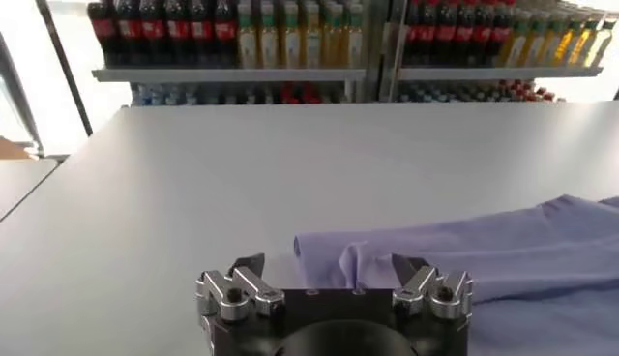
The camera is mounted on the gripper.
Operator: Calculate the distance from the spot at pixel <312, 179> to the spot at pixel <166, 190>. Measure in inches. A rough figure will do. Reply in plain English.
Robot: The distance is about 7 in.
Operator: What's the distance to the spot at pixel <491, 194> from the camera position in inches? A rough figure will do. Reply in plain English.
Robot: Approximately 16 in.
Operator: Which object, the spot at pixel <166, 190> or the spot at pixel <321, 99>, has more distance to the camera? Reply in plain English.
Robot: It's the spot at pixel <321, 99>.
